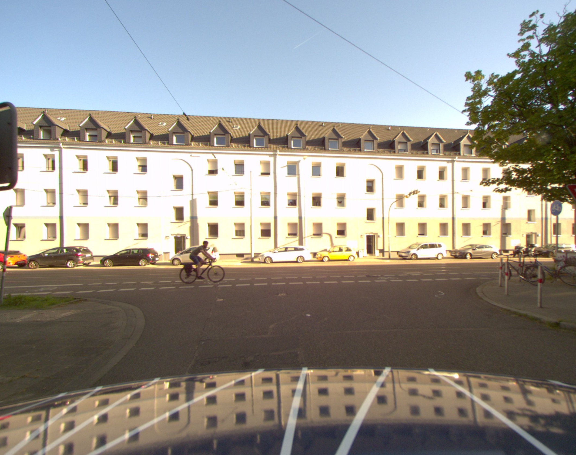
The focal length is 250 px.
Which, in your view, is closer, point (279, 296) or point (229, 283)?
point (279, 296)

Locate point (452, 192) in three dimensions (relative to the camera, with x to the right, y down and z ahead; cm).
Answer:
(1802, -377, 2590)

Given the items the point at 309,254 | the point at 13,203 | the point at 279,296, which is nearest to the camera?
the point at 279,296

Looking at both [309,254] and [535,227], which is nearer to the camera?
[309,254]

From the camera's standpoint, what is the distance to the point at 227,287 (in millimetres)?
9704

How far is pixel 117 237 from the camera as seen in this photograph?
2436 centimetres

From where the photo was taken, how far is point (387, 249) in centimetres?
2515

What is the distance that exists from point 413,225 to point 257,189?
662 inches

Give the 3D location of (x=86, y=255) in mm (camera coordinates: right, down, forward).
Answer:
(-16121, 2346, 21018)

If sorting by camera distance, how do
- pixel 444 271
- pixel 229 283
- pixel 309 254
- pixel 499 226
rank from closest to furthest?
pixel 229 283 → pixel 444 271 → pixel 309 254 → pixel 499 226

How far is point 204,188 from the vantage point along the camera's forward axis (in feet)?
80.7

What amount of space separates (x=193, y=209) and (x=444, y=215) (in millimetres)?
26003

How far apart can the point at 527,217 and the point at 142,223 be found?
40963mm

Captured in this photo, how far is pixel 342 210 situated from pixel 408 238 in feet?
25.8

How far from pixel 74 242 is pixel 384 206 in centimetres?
2982

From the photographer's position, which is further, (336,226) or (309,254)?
(336,226)

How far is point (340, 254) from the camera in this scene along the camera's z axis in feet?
70.2

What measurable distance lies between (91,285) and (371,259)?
66.0 ft

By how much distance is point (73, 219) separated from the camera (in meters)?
23.9

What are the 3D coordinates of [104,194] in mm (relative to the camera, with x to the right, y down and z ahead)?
(-16743, -2978, 24194)

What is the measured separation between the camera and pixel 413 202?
25633 millimetres

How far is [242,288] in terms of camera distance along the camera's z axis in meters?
9.32

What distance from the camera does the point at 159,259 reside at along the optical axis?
21.7m
